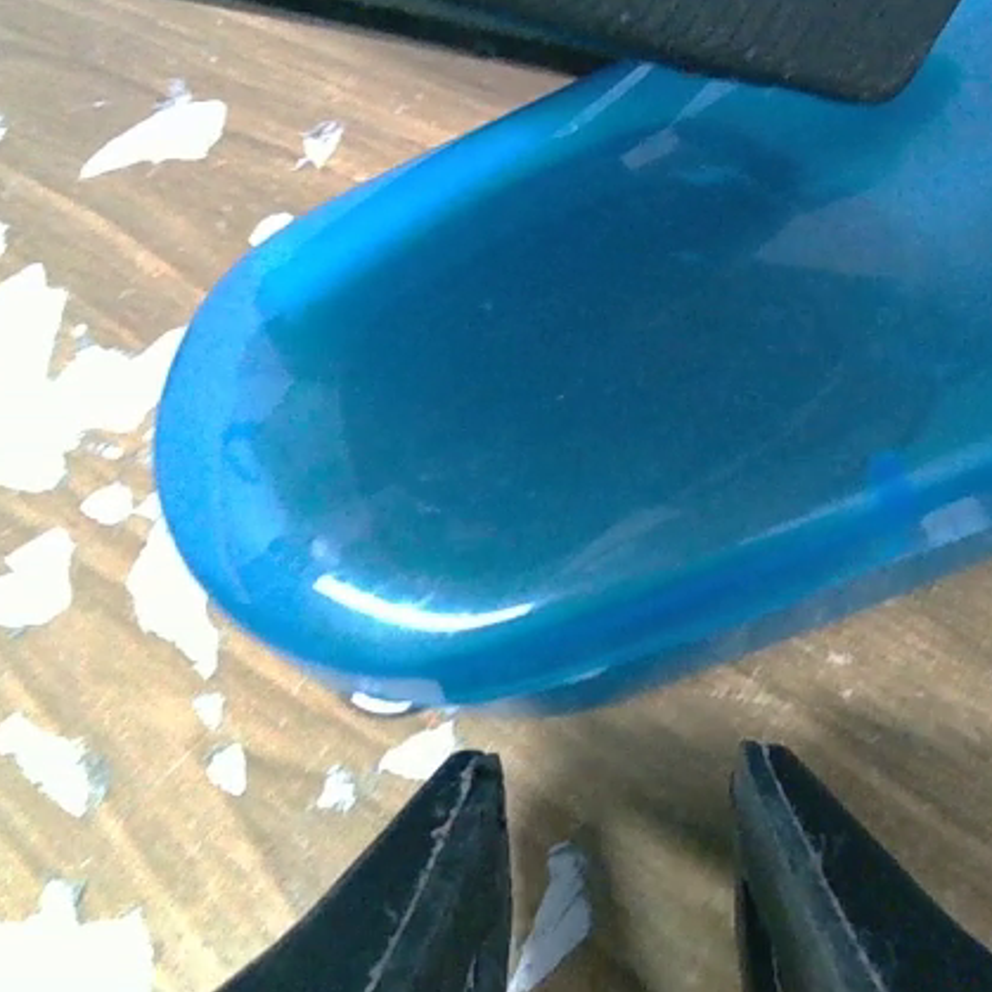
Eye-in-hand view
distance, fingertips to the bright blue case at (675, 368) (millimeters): 46
